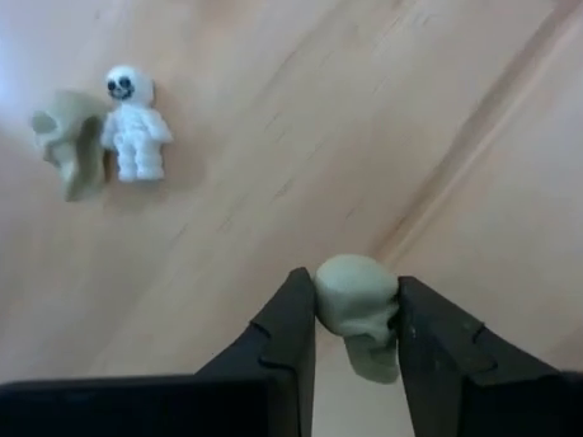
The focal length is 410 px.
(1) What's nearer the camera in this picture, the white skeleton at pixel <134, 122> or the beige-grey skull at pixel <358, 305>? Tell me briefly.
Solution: The beige-grey skull, by the look of it.
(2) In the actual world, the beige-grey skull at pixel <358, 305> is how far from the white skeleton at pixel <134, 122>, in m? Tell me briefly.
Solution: My estimate is 0.089 m.
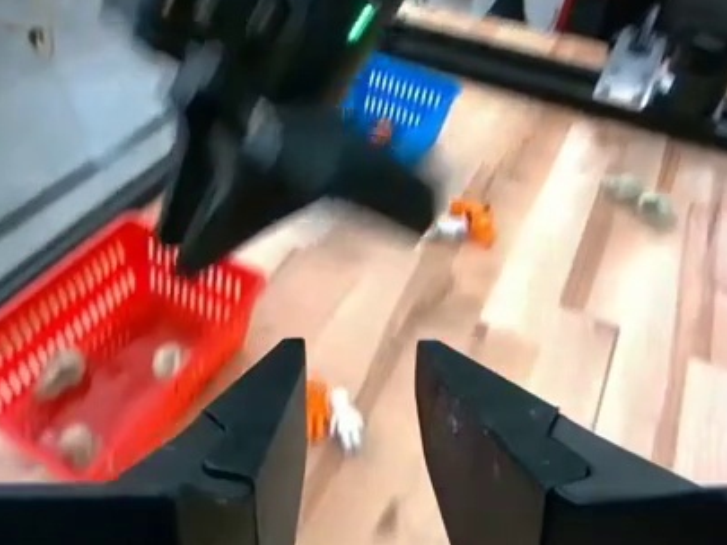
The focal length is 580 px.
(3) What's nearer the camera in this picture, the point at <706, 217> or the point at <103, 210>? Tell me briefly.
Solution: The point at <103, 210>, by the look of it.
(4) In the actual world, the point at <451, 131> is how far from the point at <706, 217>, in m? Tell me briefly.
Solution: My estimate is 0.230 m.
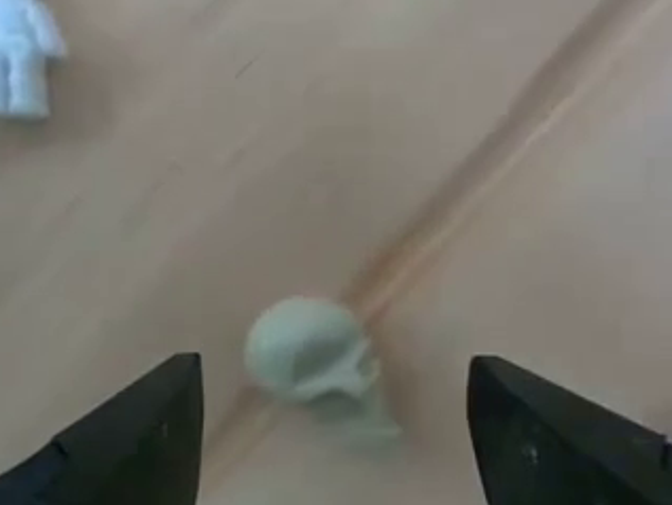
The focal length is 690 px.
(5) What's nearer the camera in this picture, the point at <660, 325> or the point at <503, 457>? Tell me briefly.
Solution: The point at <503, 457>, by the look of it.
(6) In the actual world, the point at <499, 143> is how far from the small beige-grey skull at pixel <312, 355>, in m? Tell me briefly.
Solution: My estimate is 0.054 m.
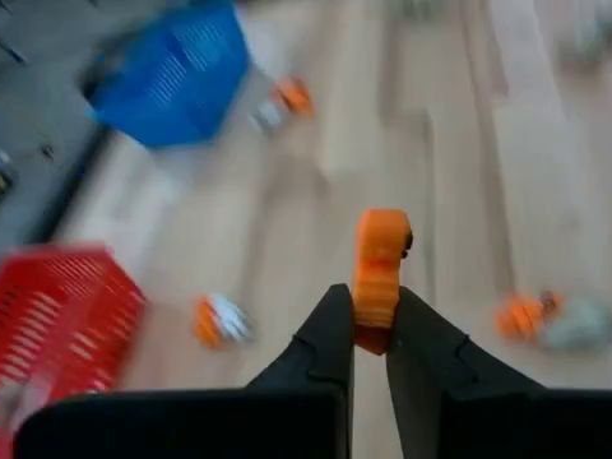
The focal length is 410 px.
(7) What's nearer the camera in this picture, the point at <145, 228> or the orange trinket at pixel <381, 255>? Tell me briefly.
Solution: The orange trinket at pixel <381, 255>, by the look of it.
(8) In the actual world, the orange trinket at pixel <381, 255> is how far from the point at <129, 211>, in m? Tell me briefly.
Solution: My estimate is 0.356 m.
